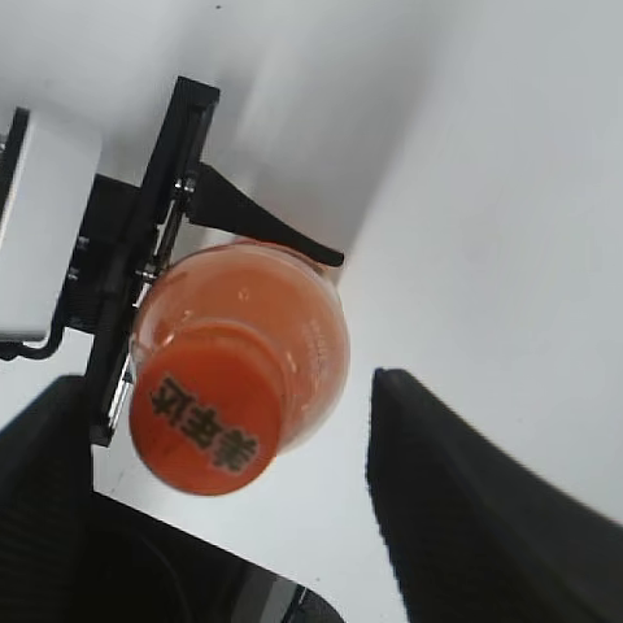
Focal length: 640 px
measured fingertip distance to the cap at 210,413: 0.6 cm
